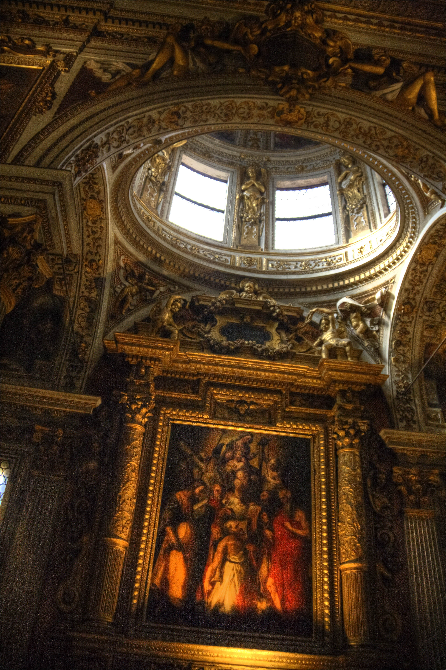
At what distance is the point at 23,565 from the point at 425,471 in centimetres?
696

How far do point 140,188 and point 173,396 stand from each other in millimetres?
4589

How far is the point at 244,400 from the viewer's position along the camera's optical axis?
40.5 feet

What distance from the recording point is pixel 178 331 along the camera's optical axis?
12883 mm

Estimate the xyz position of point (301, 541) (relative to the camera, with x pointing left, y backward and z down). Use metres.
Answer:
(-1.33, -11.01, 3.50)

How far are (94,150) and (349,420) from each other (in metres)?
6.46

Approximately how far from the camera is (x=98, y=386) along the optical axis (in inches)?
478

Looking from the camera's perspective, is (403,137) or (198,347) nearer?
(403,137)

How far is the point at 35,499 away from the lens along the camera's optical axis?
414 inches

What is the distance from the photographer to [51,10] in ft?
30.9

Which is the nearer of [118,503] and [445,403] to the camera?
[118,503]

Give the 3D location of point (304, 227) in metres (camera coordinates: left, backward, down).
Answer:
(-1.91, -15.30, -2.54)

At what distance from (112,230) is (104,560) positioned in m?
6.05

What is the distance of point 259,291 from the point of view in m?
13.7

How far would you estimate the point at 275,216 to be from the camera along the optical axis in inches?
609

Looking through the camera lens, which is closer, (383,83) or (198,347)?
(383,83)

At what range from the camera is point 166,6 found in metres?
9.54

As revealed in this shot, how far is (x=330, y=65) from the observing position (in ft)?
31.7

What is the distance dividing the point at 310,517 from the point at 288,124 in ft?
21.6

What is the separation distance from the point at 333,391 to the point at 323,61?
19.3ft

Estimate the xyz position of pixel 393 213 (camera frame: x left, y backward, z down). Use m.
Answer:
(-3.49, -13.31, -2.49)
